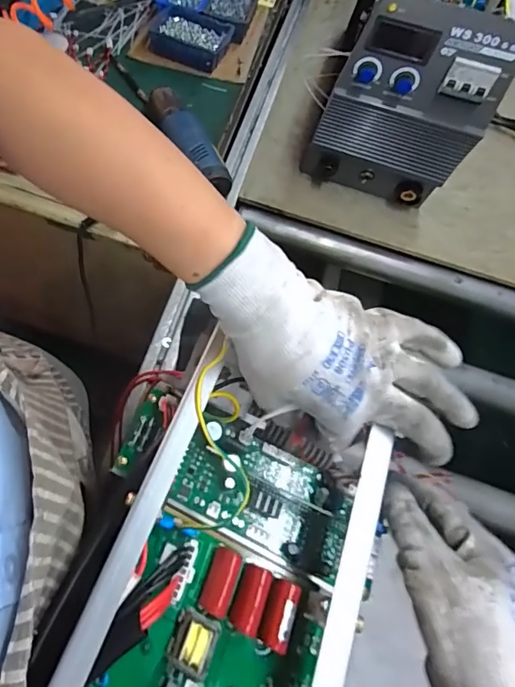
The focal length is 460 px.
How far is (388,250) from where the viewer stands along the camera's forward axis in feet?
2.482

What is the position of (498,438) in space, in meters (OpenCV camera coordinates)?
(0.652, 0.225, 1.520)

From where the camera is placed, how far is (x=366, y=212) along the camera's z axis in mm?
766

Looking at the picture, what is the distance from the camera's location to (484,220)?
31.94 inches

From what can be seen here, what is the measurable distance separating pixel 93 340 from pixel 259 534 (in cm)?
81.7

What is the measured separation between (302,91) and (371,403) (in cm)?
73.3

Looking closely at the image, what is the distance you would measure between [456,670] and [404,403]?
0.122m

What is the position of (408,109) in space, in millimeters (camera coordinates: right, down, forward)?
(200, -319, 606)

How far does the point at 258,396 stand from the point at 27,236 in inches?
26.82

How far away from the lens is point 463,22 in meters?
0.533

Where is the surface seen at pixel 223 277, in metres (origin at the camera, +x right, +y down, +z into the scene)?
(-0.020, -0.039, 0.255)

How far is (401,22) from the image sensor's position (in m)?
0.528

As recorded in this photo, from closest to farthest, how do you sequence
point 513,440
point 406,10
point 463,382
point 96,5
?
1. point 406,10
2. point 463,382
3. point 96,5
4. point 513,440

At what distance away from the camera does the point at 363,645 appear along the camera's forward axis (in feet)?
1.840

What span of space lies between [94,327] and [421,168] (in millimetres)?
707

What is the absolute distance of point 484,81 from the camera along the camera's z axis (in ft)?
1.843

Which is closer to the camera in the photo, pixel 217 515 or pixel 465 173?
pixel 217 515

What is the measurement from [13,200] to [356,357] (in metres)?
0.579

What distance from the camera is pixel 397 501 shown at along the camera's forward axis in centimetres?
34.5

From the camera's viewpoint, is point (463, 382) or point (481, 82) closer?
point (481, 82)

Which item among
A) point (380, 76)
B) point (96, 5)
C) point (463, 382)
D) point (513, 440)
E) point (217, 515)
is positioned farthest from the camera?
point (513, 440)

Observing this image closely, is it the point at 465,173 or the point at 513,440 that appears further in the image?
the point at 513,440

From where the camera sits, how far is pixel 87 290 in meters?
0.838
